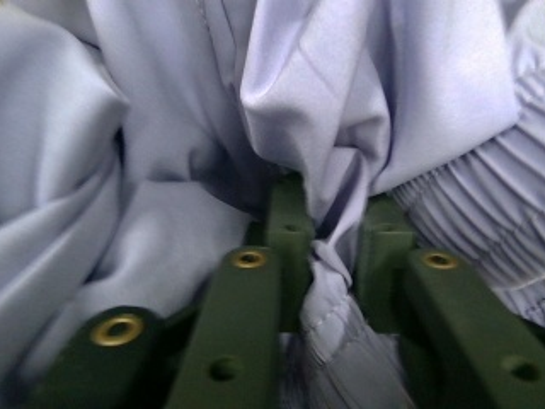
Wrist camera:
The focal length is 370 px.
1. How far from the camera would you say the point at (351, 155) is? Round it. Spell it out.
Eight centimetres
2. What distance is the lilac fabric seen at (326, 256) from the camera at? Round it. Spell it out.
Eight centimetres
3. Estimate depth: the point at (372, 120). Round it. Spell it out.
Eight centimetres
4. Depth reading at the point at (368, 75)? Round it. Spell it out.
Eight centimetres
